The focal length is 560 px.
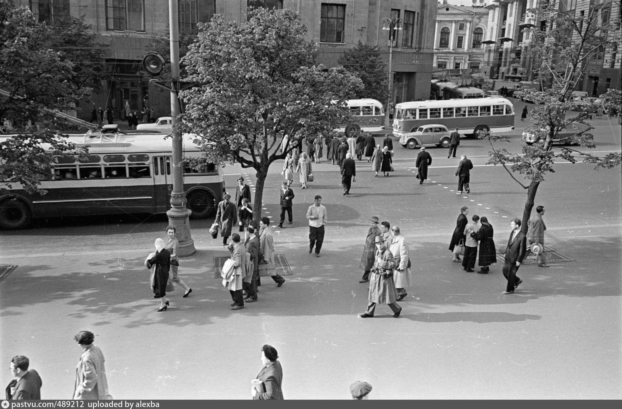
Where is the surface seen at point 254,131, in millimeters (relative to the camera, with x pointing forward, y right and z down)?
(11984, -1200, -1557)

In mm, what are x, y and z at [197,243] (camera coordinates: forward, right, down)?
(14961, -3042, 1029)

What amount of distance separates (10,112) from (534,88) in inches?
479

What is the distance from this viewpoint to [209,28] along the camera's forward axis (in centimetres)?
1270

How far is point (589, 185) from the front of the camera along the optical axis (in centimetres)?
2172

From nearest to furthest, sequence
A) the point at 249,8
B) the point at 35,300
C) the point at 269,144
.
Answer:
the point at 35,300 < the point at 249,8 < the point at 269,144

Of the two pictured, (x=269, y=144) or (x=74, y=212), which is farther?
(x=269, y=144)

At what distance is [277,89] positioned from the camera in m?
11.9

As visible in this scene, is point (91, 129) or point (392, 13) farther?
point (392, 13)

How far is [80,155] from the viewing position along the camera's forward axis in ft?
40.6

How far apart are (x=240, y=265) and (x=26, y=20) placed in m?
6.70

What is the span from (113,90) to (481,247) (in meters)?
39.1

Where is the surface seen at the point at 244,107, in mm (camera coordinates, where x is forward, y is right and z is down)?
(11516, -1371, -1985)

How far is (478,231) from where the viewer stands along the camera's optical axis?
12117 mm

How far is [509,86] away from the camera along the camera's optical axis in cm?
6444

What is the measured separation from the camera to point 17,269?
12539 millimetres

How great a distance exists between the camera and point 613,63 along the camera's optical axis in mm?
14297

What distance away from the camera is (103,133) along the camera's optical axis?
17422mm

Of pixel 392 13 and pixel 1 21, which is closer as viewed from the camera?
pixel 1 21

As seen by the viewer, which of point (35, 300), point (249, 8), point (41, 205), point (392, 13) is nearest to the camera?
point (35, 300)

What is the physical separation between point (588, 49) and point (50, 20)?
37930mm

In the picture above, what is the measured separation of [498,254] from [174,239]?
7.72 metres

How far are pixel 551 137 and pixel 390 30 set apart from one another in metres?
34.2
